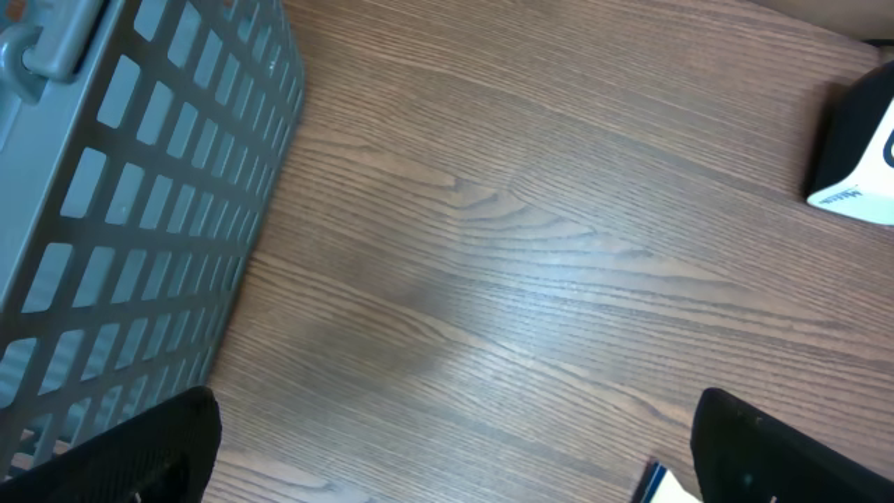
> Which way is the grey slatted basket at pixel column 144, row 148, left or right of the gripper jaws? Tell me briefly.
Easy: left.
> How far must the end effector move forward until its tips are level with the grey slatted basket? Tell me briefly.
Close to 12.0cm.
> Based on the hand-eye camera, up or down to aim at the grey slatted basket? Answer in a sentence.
Camera frame says up.
